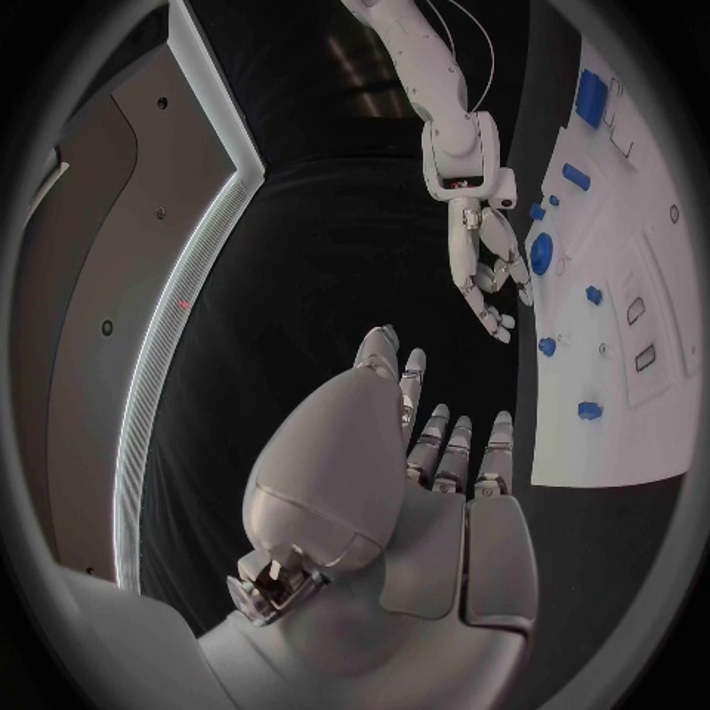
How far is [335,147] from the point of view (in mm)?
1154

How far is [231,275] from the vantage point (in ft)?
3.111

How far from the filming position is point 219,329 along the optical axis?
0.819 m

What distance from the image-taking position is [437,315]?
1.855 ft

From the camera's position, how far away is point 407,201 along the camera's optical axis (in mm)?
788

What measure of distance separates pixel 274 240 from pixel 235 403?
0.692m

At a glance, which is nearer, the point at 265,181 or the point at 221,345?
the point at 221,345

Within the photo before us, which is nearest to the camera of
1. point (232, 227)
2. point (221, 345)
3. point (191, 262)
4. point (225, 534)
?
point (225, 534)

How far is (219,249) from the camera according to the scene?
111.7cm

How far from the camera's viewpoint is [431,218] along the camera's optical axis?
28.13 inches

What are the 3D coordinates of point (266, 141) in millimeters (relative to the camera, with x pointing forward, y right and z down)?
(1300, -820, -1538)

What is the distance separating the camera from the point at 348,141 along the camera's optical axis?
1083 mm

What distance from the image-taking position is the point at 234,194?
1191 millimetres

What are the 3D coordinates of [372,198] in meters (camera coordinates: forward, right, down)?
(0.859, 0.064, -0.604)

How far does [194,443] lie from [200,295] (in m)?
0.749

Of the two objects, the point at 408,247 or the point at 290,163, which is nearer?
the point at 408,247

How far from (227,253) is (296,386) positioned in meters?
0.998

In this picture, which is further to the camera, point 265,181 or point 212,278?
point 265,181

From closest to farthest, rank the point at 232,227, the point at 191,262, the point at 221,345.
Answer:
the point at 221,345 < the point at 191,262 < the point at 232,227

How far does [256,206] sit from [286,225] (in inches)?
20.81

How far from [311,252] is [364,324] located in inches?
16.15

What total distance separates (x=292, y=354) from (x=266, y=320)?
197 mm

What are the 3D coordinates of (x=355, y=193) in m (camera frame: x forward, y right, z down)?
(0.912, -0.015, -0.671)
